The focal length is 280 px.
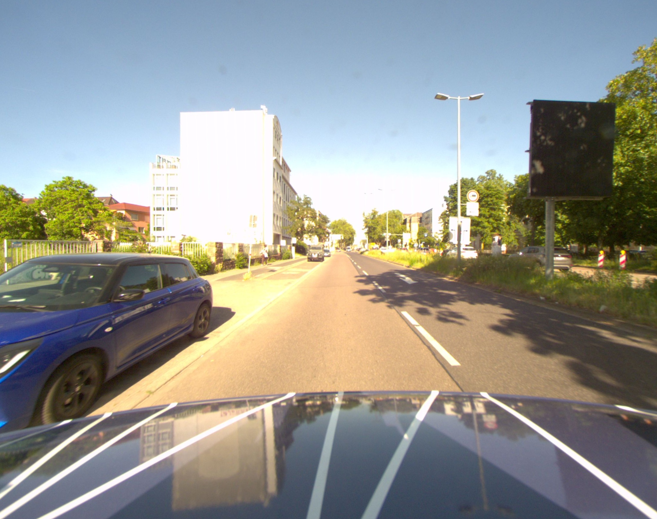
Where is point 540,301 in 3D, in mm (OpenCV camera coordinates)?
(5478, 1070, 6966)

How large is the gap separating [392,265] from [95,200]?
174 ft

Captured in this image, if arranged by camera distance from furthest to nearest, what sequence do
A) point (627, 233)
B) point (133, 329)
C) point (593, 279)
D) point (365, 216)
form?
point (365, 216), point (627, 233), point (593, 279), point (133, 329)

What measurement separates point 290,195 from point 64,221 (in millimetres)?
38981

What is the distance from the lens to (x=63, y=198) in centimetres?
4859

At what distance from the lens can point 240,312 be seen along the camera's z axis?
7.62 meters

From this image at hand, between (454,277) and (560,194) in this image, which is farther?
(454,277)

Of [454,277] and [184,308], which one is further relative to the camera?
[454,277]

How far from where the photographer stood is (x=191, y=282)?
16.6 feet

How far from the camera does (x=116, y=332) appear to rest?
319cm

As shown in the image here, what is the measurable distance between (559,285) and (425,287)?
4321mm

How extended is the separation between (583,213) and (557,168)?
912 inches

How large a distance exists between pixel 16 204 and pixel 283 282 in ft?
204

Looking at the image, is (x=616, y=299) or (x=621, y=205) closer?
(x=616, y=299)

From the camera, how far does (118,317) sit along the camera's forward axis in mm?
3185

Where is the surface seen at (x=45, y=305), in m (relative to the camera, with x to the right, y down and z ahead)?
(-2.91, 0.47, 3.03)

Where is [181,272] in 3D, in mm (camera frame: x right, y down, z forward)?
(-2459, 210, 4814)

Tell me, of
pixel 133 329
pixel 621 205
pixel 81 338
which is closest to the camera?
pixel 81 338

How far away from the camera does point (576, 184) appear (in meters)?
7.48

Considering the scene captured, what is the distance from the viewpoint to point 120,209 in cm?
7068

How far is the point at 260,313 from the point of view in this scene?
752 cm

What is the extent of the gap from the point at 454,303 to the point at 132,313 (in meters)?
7.23

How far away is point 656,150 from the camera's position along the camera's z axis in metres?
16.2
